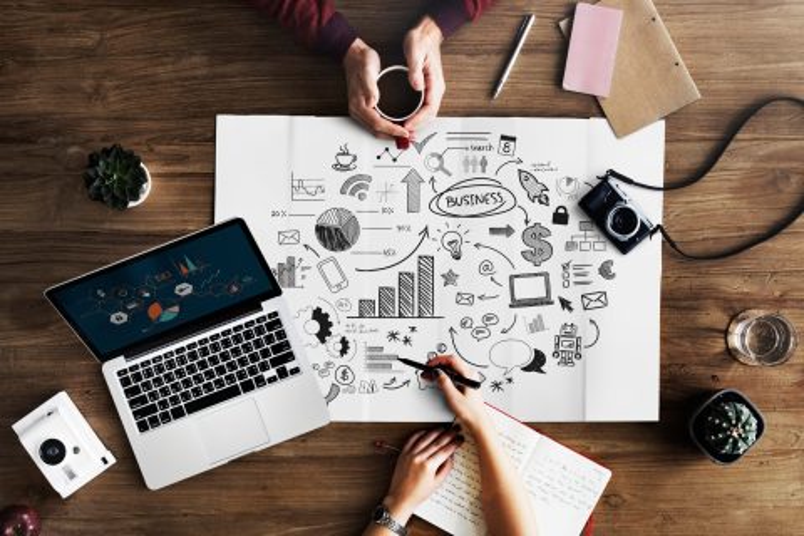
Range to the white instant camera seen at (62,444) (m)? approx. 1.92 m
What's the distance to the large white paper seen at (456,260) from the camera position (m)? approx. 1.95 m
does the silver pen on table seen at (516,52) sit further than 1 m away from the lens yes
Can you tell how far the laptop keyboard is from the camera (m)? approx. 1.94 m
does point (501,99) exceed 4 m in distance from the camera no
